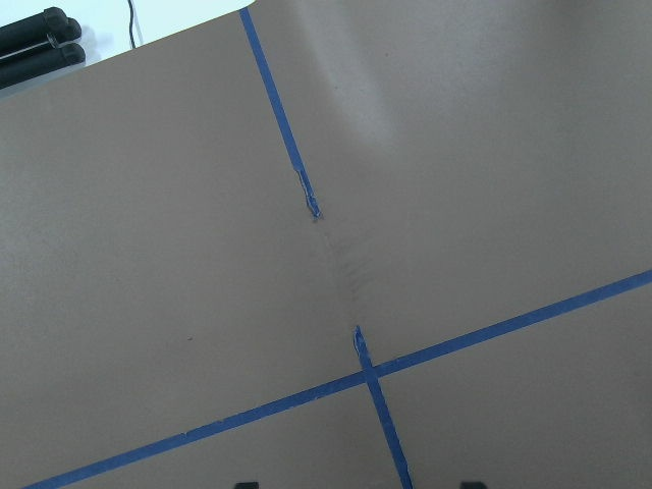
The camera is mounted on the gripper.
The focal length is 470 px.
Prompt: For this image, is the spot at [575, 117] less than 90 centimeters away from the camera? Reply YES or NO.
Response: YES

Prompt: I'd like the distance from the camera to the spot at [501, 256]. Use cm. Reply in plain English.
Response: Relative to the camera, the spot at [501, 256] sits at a depth of 41.5 centimeters.

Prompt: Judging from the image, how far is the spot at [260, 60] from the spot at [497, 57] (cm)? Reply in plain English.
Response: The real-world distance between the spot at [260, 60] and the spot at [497, 57] is approximately 23.8 centimeters.

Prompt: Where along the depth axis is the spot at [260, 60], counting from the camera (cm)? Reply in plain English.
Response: The z-distance from the camera to the spot at [260, 60] is 49.4 centimeters.

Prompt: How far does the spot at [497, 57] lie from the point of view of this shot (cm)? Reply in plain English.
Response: Along the camera's viewing axis, the spot at [497, 57] is 46.2 centimeters out.

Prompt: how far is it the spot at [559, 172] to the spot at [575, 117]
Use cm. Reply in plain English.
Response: The distance from the spot at [559, 172] to the spot at [575, 117] is 5.7 centimeters.

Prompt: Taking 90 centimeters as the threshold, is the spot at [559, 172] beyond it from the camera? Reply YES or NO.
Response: NO

